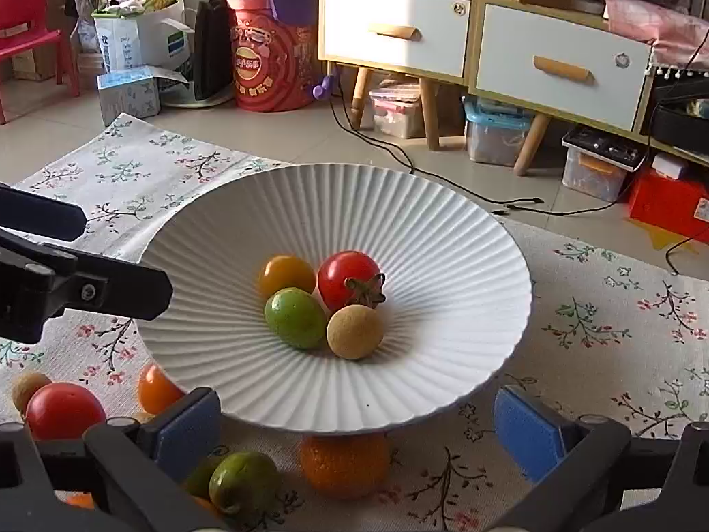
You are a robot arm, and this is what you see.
**If I crop a thin strip at a time from the right side, which of the tan fruit seen at [355, 328] or the red tomato seen at [63, 410] stays in the picture longer?**
the red tomato

**In a photo editor, should I drag the red tomato seen at [63, 410] left or right to bring it horizontally closer to the tan fruit seen at [355, 328]?**
right

